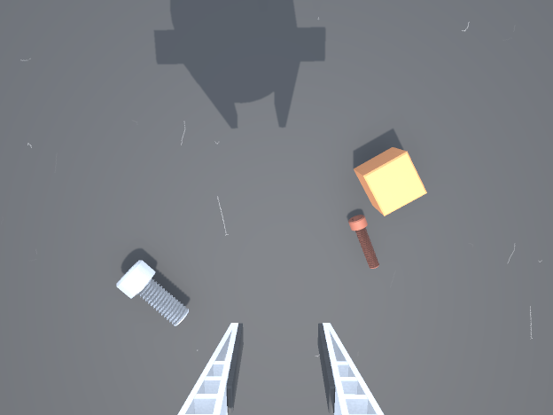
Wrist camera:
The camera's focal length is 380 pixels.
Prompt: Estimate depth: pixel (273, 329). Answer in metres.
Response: Approximately 0.380 metres.

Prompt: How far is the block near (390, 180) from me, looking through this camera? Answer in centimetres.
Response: Roughly 30.7 centimetres from the viewpoint.

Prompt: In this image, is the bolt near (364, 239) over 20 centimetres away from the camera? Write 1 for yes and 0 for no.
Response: 1

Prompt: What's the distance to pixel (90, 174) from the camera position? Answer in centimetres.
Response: I'd estimate 33.8 centimetres.

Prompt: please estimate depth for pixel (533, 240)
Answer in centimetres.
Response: Depth: 36.4 centimetres.

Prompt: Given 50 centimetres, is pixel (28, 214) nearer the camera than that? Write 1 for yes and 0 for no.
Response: 1

